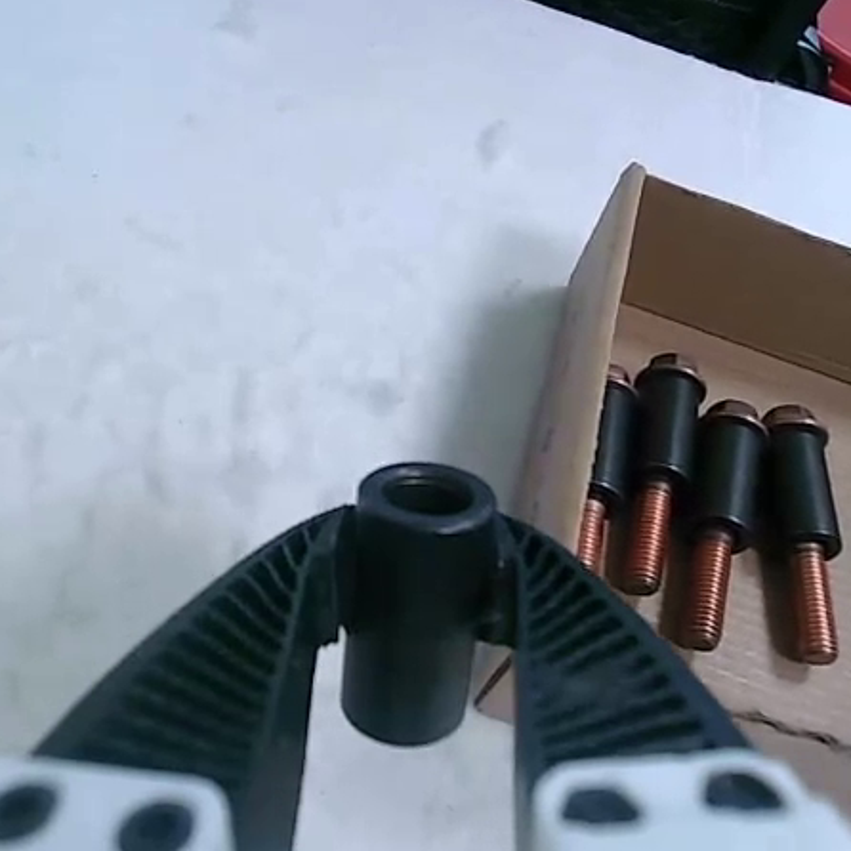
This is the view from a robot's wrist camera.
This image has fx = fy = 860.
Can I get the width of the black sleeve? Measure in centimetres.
~2.2 centimeters
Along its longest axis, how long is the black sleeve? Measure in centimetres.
~4.2 centimeters
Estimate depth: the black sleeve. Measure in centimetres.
~12.2 centimeters
